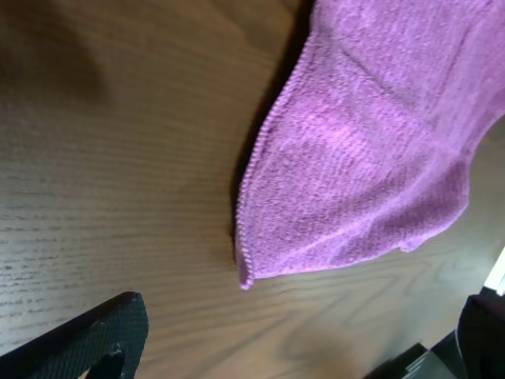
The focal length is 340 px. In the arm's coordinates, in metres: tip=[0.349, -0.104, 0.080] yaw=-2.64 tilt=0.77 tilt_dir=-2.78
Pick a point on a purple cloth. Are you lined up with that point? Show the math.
Purple cloth: at (412, 73)
Going straight down, the gripper lands at: (152, 183)
Gap right in the image ~ 0.194 m
Gap up in the image ~ 0.021 m
Image right, in the arm's axes = (cos(yaw), sin(yaw)) = (cos(-2.64), sin(-2.64)) = (-0.877, -0.481)
Image up, in the arm's axes = (-sin(yaw), cos(yaw)) = (0.481, -0.877)
Move = gap right * image right + gap up * image up = 0.194 * (-0.877, -0.481) + 0.021 * (0.481, -0.877) = (-0.160, -0.112) m
Target = tip + move = (0.349, -0.104) + (-0.160, -0.112) = (0.189, -0.216) m
Distance to move = sqrt((-0.160)**2 + (-0.112)**2) = 0.195 m
Lined up (within 0.02 m)? 0.195 >= 0.02, so no
